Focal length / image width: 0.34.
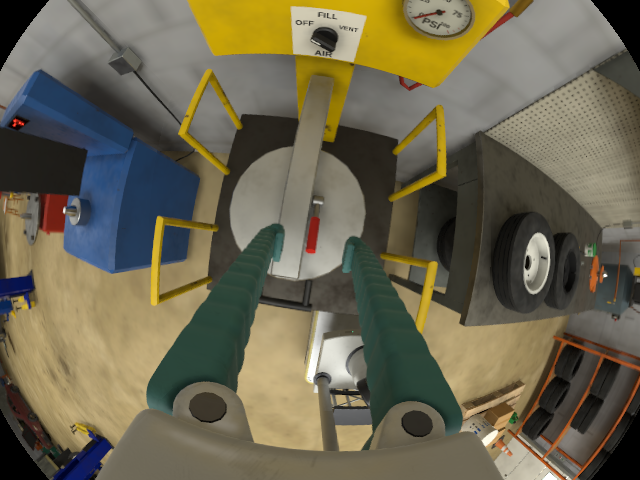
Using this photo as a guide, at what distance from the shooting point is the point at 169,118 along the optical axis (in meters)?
0.892

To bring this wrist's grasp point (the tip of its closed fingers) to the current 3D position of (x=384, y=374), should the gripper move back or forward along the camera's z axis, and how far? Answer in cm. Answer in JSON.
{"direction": "back", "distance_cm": 23.0}

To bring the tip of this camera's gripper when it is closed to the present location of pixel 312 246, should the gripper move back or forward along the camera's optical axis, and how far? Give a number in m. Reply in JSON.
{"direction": "forward", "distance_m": 0.022}

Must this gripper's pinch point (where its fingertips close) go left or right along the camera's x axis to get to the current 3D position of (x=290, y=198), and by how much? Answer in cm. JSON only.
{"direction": "left", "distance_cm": 4.1}

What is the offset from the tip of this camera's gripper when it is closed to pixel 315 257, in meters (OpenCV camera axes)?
(0.001, 0.022, 0.093)

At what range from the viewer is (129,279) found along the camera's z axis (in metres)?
1.400

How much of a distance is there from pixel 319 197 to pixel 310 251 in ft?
0.334

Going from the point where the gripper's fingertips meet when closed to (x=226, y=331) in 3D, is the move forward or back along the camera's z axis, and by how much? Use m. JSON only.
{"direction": "back", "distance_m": 0.229}

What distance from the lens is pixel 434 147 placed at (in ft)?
2.974

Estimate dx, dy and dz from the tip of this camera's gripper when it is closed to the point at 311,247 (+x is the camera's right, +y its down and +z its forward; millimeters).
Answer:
(-4, 1, 21)

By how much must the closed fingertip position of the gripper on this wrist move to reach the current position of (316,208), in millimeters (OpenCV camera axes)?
(3, -63, 62)

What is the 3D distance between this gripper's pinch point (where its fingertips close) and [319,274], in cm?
10.7

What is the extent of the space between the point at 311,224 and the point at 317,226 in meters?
0.010

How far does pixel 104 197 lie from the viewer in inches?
25.93

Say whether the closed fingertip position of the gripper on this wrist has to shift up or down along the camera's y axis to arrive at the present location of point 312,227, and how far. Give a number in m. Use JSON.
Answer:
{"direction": "up", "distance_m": 0.030}

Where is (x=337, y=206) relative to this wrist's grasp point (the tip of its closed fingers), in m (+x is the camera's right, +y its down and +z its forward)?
(0.041, -0.072, 0.095)

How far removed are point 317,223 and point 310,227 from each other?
0.044 ft

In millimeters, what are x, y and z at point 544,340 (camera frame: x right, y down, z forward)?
(3231, 1446, 1679)

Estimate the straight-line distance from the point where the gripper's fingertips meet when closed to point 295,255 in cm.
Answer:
7.1

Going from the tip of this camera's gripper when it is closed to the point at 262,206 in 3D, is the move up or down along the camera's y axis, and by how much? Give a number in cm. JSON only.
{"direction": "up", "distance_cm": 7.2}
